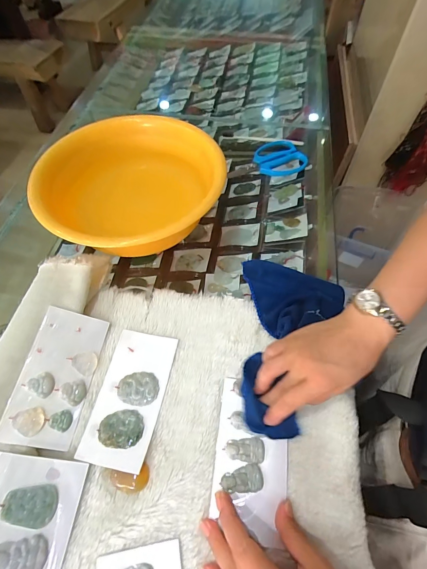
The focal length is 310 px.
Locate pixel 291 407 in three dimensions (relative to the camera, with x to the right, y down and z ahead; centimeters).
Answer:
(7.9, 12.5, 31.7)

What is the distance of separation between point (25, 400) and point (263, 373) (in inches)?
10.55

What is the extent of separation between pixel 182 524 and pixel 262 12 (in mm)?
1465

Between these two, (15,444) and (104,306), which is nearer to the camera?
(15,444)

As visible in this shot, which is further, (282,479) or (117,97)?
(117,97)

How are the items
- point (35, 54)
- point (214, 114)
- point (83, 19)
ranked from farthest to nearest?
1. point (83, 19)
2. point (35, 54)
3. point (214, 114)

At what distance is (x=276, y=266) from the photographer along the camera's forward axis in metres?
0.47

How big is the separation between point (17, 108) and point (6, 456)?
98.06 inches

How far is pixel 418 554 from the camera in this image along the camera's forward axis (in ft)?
1.06

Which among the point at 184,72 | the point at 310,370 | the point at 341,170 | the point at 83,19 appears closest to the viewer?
the point at 310,370

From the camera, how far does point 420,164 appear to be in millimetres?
1040

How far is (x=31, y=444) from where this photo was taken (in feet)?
1.11

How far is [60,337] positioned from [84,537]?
0.690 ft

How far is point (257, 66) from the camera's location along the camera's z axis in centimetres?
97.1

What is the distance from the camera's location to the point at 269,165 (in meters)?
0.59

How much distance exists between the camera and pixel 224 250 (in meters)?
0.60

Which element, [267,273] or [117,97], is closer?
[267,273]

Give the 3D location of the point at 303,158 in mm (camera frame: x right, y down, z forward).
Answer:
(173, -242, 597)

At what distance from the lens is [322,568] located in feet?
0.87

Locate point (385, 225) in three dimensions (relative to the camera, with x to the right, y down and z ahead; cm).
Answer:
(71.0, -24.1, 127.7)

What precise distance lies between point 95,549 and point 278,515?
0.18 m

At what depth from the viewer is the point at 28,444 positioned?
337 millimetres

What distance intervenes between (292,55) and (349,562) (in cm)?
119.7
